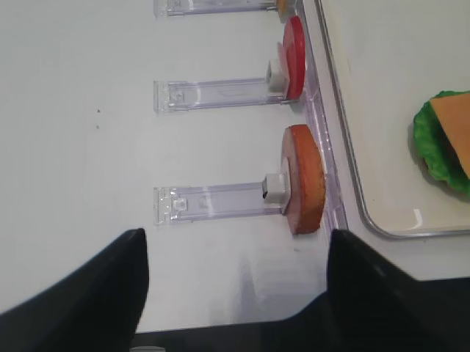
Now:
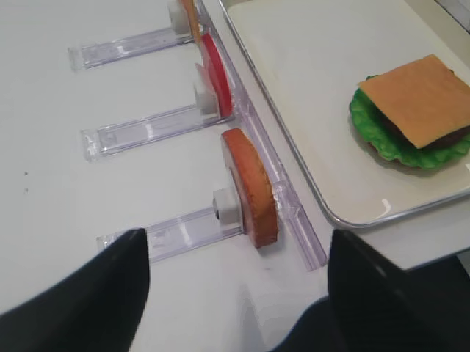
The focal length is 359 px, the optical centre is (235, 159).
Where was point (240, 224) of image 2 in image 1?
[282, 206]
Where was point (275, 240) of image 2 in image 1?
[313, 232]
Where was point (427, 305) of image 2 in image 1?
on the gripper
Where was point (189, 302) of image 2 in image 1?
[224, 261]
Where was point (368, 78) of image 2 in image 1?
[441, 93]
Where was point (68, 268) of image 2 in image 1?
[128, 205]
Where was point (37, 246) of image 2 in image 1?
[104, 179]
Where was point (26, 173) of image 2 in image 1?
[98, 110]
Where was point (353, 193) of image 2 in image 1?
[393, 202]
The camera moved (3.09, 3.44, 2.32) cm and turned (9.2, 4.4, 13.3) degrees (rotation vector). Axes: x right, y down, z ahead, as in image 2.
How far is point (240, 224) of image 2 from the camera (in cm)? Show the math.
In image 1: (282, 206)
Lens distortion: small
With the camera's turn undone = (282, 206) rotated by (-9.2, -4.4, -13.3) degrees = (272, 256)
Parallax in x = 272 − 240 = 32 px
Pixels from centre = 272 − 235 = 37 px
Depth = (focal length × move right − pixels from centre × move ahead) / parallax = (359 × 3.09 − 37 × 2.32) / 32 = (1109.31 − 85.84) / 32 = 1023.47 / 32 = 32.0 cm
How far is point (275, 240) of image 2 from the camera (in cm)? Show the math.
In image 1: (313, 232)
Lens distortion: small
With the camera's turn undone = (313, 232) rotated by (-9.2, -4.4, -13.3) degrees = (309, 275)
Parallax in y = 275 − 240 = 35 px
Pixels from centre = 275 − 159 = 116 px
Depth = (focal length × move down − pixels from centre × move ahead) / parallax = (359 × 3.44 − 116 × 2.32) / 35 = (1234.96 − 269.12) / 35 = 965.84 / 35 = 27.6 cm
